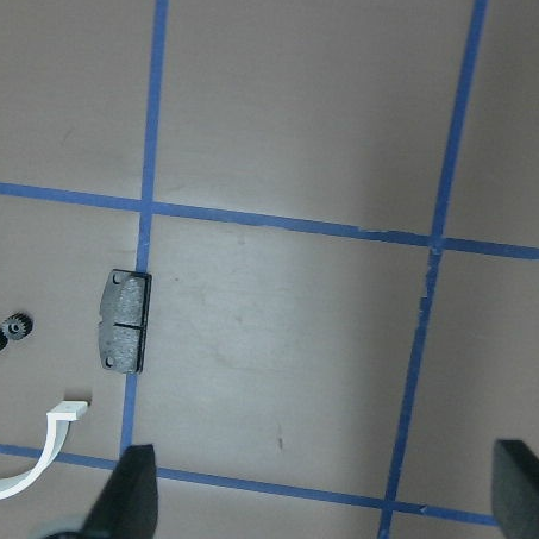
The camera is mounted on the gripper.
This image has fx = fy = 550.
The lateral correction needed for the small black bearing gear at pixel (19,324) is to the left.
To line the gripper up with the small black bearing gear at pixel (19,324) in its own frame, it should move 236 mm left and 37 mm down.
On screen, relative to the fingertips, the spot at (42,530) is lower.
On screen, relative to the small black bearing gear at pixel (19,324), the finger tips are lower.
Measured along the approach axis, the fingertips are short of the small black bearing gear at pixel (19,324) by 308 mm.
